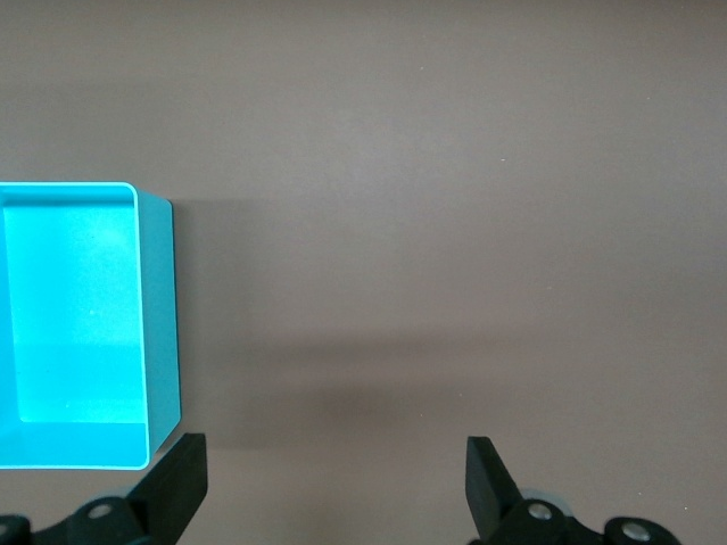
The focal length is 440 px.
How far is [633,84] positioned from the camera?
1.779 ft

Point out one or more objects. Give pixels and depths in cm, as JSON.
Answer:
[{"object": "turquoise bin", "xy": [159, 329], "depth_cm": 52.8}]

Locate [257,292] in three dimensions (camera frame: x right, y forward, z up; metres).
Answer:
(-0.139, 0.580, -0.027)

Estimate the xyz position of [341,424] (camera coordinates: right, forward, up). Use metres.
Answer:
(-0.029, 0.594, -0.206)

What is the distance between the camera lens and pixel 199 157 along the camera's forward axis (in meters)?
0.564

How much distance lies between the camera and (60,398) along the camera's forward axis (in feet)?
1.960

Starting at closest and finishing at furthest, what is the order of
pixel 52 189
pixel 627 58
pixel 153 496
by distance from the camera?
1. pixel 153 496
2. pixel 52 189
3. pixel 627 58

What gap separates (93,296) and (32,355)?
12.0cm

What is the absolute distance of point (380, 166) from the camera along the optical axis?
56.0 centimetres

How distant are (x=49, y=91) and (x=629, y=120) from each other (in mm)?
734

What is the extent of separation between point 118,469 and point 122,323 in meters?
0.183

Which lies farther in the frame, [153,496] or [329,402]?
[329,402]

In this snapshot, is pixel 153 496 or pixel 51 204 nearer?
pixel 153 496

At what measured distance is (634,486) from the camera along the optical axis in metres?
0.592

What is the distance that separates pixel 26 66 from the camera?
559mm

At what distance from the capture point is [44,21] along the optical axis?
55.3cm

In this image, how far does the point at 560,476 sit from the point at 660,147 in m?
0.451

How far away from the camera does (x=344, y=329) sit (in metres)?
0.581
